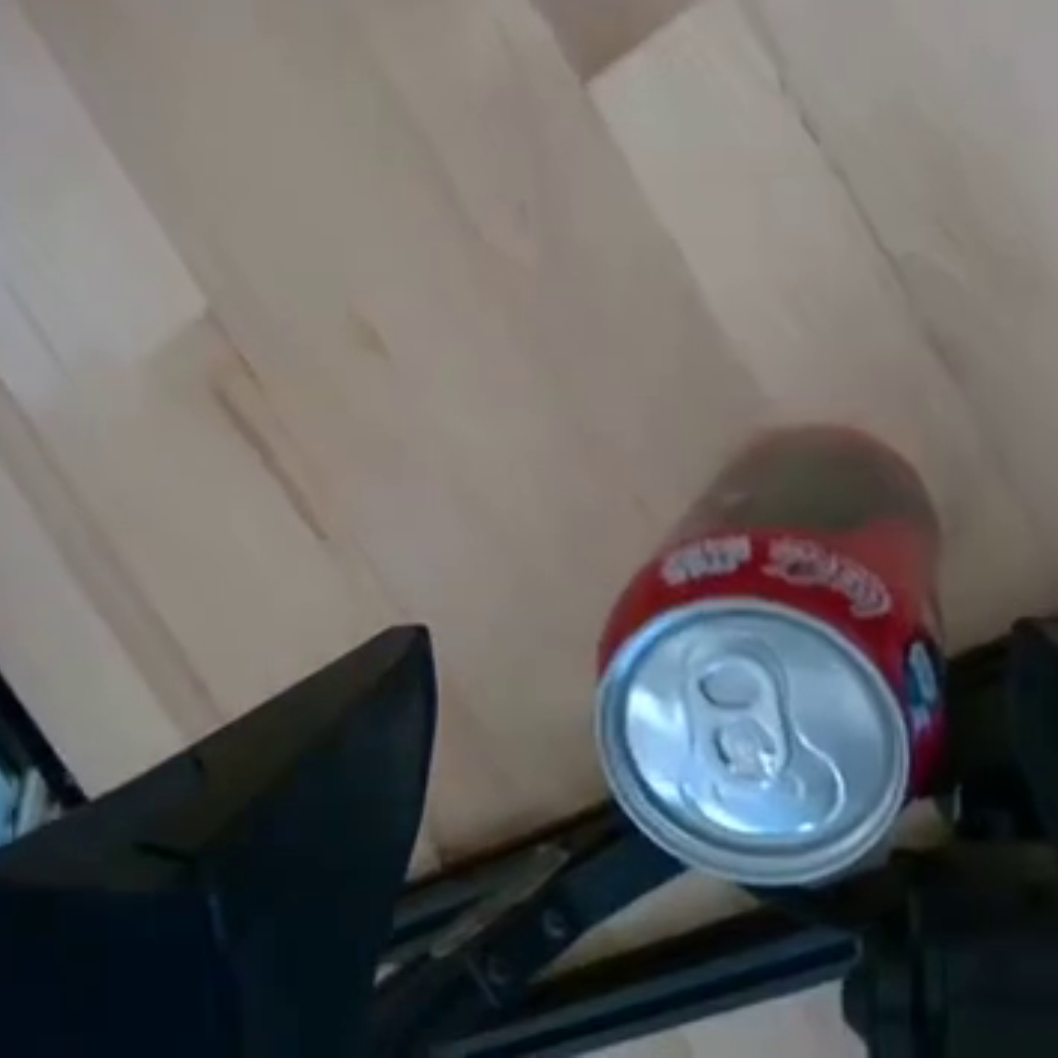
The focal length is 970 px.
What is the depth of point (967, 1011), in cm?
14.5
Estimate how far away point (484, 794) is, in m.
0.337
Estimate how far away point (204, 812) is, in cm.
6.5
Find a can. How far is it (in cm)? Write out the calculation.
Pixel: (773, 627)
Endpoints: (600, 655), (940, 655)
Size in the image = 940 - 600 = 340 px
Physical size ≈ 5.9 cm
Depth = focal length × physical size / size in the image = 970 × 5.9 / 340 = 16.8 cm
